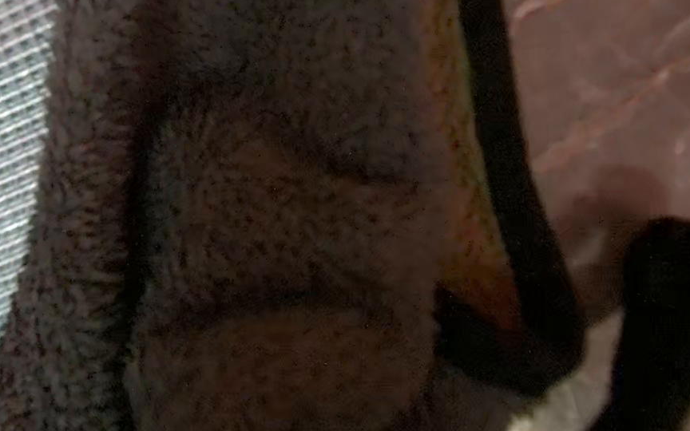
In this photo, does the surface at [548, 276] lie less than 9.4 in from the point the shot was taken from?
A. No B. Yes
B

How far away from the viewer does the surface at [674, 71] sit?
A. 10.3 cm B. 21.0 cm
A

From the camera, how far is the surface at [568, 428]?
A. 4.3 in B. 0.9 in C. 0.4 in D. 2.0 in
A

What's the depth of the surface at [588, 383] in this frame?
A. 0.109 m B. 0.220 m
A

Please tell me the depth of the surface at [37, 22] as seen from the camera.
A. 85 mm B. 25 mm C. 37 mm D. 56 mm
A

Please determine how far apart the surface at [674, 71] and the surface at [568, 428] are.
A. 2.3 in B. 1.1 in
A

